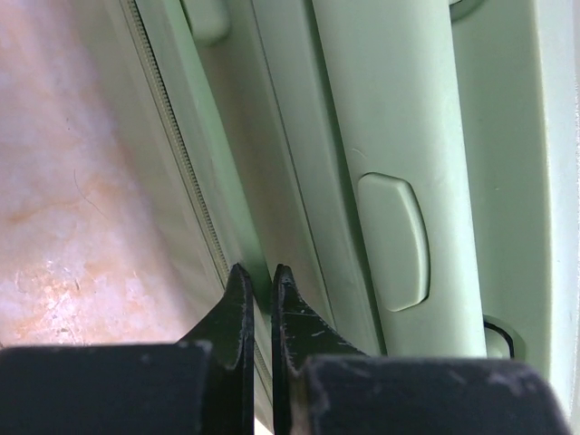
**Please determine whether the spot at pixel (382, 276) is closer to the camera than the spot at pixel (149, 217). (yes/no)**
Yes.

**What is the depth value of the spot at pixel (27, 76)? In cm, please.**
23.2

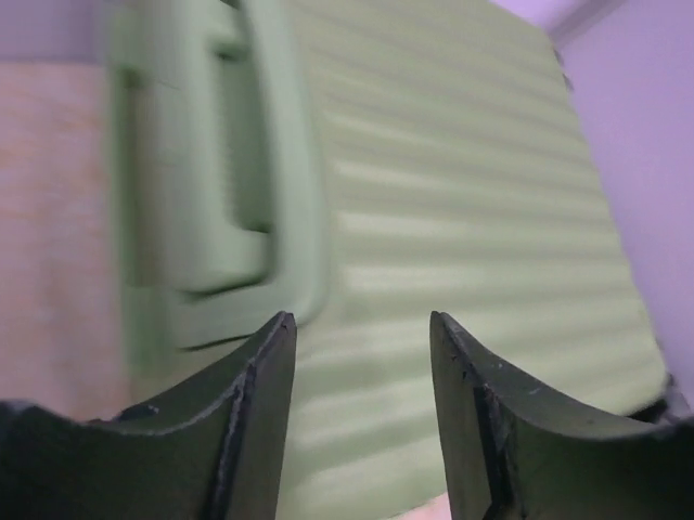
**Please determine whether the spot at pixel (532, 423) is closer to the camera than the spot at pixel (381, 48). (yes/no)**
Yes.

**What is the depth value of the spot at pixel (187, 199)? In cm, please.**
21.2

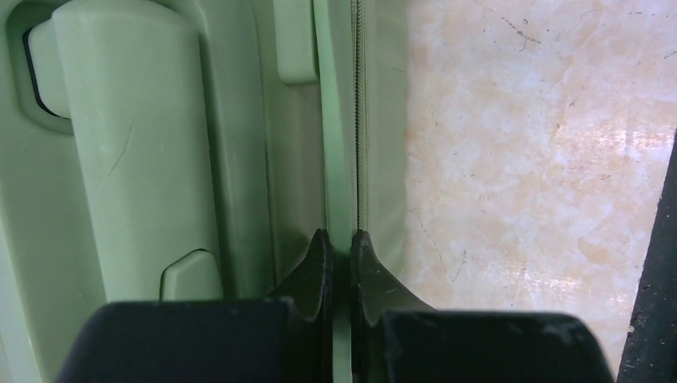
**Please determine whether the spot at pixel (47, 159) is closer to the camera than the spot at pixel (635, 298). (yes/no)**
Yes.

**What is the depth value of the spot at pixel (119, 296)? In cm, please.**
9.4

